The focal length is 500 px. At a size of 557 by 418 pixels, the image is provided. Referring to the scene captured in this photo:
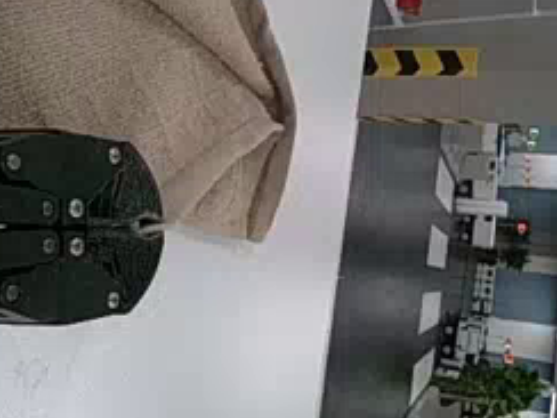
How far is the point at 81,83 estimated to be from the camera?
0.840 feet

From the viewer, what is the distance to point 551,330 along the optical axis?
12.64 meters

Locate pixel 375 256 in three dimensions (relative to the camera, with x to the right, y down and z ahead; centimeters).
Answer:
(80.7, 39.6, 402.8)

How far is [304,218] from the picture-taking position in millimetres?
513

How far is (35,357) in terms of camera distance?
0.814ft

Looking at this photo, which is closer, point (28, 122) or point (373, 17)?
point (28, 122)

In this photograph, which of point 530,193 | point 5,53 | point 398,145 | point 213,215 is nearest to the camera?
point 5,53

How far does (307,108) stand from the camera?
49.6 centimetres

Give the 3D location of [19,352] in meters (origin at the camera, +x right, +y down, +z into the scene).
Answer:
(-0.120, 0.067, 0.241)

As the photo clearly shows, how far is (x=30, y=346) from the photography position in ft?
0.81

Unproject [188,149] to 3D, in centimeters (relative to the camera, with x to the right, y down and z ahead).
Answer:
(-5.6, -3.8, 32.5)

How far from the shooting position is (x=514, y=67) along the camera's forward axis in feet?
6.45

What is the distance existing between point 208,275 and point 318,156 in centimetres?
21.0

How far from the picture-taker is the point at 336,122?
567 millimetres

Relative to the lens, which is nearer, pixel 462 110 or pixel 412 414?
pixel 462 110

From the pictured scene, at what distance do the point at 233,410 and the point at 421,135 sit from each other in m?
5.23

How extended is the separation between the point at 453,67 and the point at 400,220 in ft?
9.13

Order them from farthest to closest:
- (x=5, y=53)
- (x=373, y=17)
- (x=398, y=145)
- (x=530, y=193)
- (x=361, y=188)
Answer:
1. (x=530, y=193)
2. (x=398, y=145)
3. (x=361, y=188)
4. (x=373, y=17)
5. (x=5, y=53)

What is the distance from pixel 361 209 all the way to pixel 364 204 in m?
0.05

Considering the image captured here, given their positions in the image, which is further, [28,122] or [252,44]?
[252,44]

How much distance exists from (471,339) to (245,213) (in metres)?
9.40

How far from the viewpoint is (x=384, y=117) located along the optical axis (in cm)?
289.6

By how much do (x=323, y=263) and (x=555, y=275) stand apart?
46.952ft
